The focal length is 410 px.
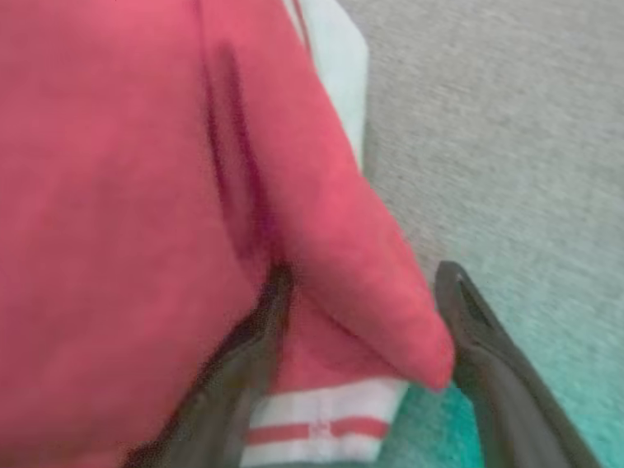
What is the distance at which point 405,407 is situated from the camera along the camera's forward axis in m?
0.089

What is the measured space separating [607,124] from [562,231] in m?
0.040

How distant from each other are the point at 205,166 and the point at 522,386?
67 millimetres

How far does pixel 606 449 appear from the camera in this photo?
0.077 meters

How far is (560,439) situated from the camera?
0.057m

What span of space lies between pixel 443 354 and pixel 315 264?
3.1 centimetres

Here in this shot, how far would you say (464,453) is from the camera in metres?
0.082

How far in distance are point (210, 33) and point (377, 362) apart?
0.072 metres

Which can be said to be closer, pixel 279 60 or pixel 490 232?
pixel 279 60

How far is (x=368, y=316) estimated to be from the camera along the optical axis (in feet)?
0.264

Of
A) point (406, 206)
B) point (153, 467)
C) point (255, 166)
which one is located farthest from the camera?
point (406, 206)

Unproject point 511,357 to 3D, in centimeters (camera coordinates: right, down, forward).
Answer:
(3.7, 2.3, 7.2)

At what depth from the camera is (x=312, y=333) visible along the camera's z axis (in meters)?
0.095

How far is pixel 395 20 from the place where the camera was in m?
0.141

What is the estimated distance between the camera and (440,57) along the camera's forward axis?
129 mm

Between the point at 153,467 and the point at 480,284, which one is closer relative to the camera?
the point at 153,467

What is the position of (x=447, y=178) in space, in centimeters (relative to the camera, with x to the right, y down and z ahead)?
(3.7, -1.5, 10.9)

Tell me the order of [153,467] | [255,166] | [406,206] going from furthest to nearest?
[406,206]
[255,166]
[153,467]

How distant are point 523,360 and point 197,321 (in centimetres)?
5.9

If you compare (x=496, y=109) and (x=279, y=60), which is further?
(x=496, y=109)

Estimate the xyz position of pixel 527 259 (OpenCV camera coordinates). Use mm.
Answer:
(54, 6, 96)

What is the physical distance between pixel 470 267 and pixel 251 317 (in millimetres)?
54

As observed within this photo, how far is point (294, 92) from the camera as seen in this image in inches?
2.89
